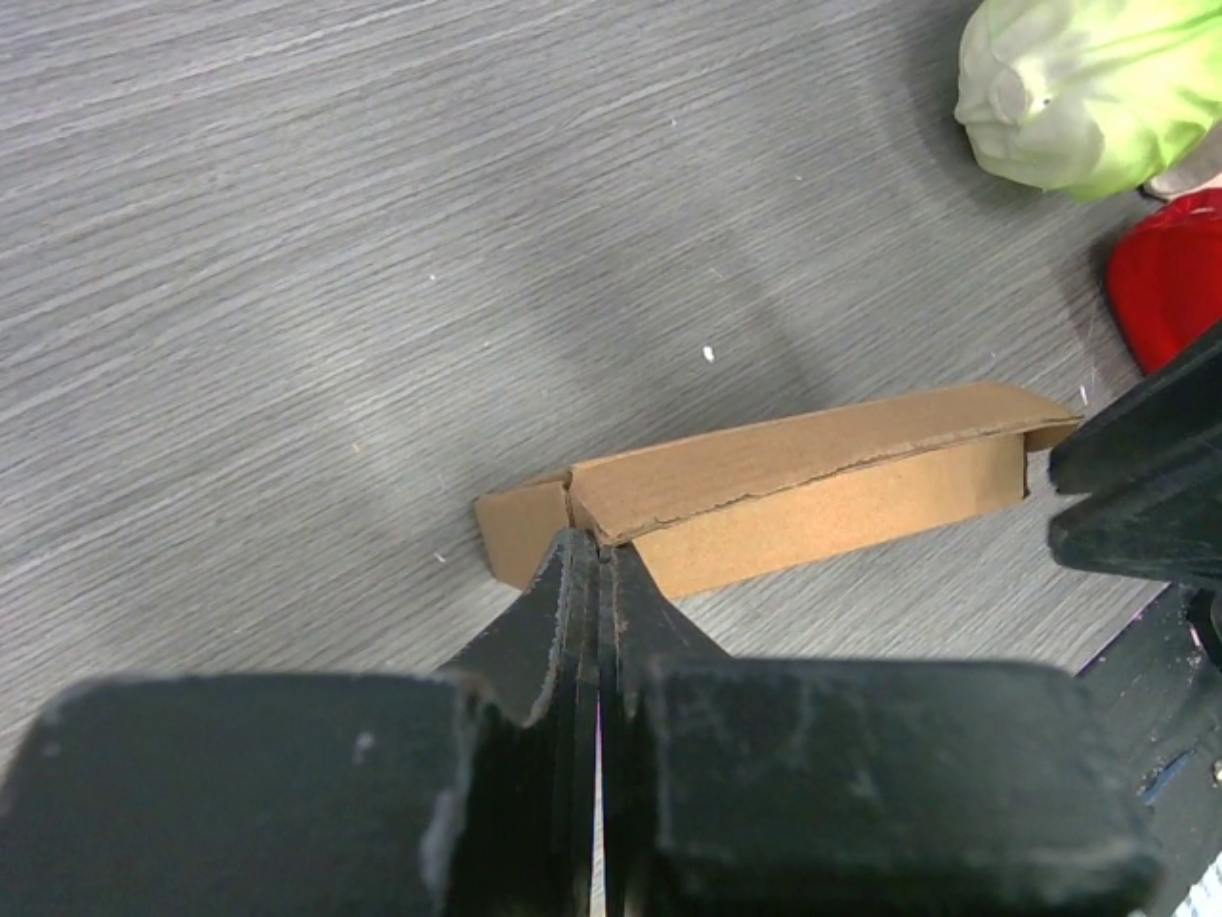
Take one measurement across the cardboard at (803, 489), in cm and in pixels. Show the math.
Real size ≈ 15.8 cm
Edges: (490, 560), (1072, 430)
Size in pixels = √((1072 - 490)² + (560 - 430)²) = 596 px
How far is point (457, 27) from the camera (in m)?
0.240
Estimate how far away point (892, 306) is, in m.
0.293
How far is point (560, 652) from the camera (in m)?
0.088
